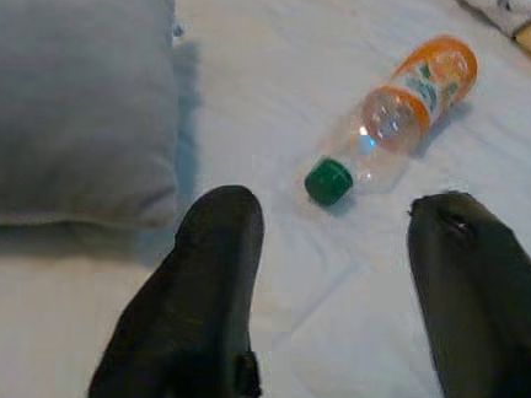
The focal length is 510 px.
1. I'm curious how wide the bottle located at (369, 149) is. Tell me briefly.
Maybe 53 millimetres.
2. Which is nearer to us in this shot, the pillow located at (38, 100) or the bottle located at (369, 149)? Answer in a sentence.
The pillow is closer.
